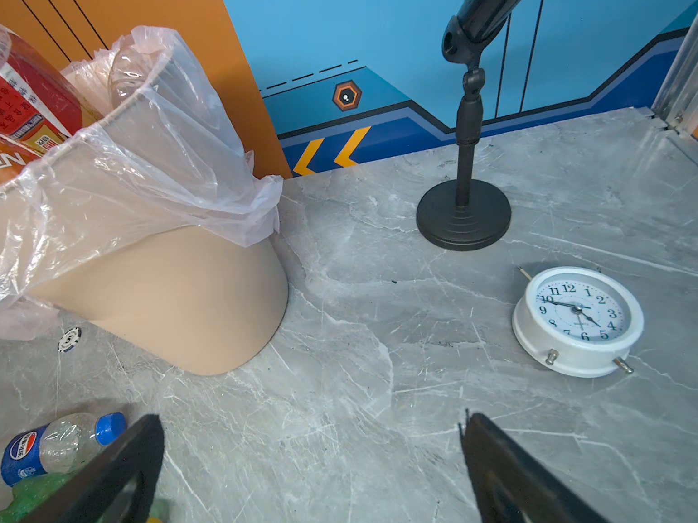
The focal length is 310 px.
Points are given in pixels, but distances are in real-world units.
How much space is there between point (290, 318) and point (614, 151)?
478 mm

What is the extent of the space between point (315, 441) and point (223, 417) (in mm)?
113

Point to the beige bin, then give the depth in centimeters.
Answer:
(169, 293), 24.4 centimeters

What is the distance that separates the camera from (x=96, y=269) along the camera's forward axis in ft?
0.63

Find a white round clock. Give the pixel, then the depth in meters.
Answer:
(577, 321), 0.296 meters

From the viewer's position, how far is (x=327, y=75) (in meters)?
0.46

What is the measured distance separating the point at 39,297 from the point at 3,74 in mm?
137

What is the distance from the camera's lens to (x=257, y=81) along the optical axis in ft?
1.52

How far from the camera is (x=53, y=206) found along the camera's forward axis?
14.9 cm

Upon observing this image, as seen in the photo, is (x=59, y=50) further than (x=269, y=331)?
Yes

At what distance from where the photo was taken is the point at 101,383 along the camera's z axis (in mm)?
396

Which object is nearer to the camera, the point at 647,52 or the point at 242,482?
the point at 242,482

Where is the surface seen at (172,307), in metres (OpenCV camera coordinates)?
(-0.157, 0.038, 0.254)

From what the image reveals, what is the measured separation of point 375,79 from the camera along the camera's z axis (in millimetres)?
470

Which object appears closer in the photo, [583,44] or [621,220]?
[621,220]

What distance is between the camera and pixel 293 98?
48.5cm

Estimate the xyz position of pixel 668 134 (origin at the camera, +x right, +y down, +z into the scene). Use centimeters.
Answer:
(40.8, -15.5, 44.7)

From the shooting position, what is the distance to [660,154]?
1.416 ft

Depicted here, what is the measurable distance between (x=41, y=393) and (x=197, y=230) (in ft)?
1.43
